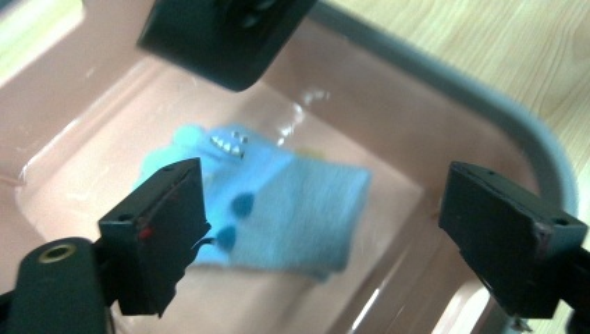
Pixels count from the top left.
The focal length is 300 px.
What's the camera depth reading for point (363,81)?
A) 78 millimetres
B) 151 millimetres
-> B
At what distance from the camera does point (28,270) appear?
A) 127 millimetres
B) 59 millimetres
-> B
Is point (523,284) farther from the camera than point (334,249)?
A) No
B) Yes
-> A
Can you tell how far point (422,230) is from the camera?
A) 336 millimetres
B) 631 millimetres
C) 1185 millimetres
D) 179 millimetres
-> D
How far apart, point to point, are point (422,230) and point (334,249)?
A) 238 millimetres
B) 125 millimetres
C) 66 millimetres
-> C
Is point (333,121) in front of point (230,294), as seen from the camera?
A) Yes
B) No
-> B
